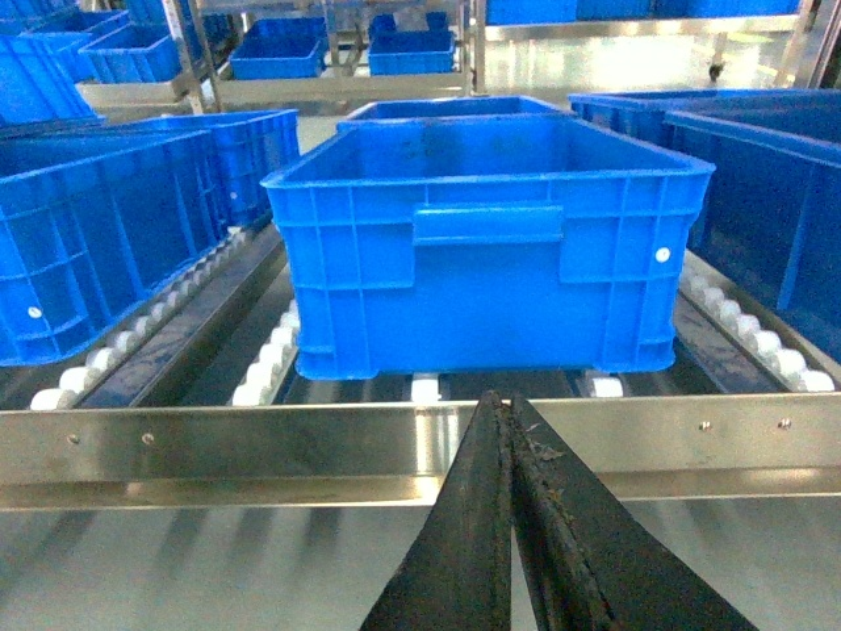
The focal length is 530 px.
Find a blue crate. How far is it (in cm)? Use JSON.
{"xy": [503, 242], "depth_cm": 35.6}
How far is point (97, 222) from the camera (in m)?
0.500
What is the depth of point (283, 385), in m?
0.521
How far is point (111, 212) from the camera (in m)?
0.520
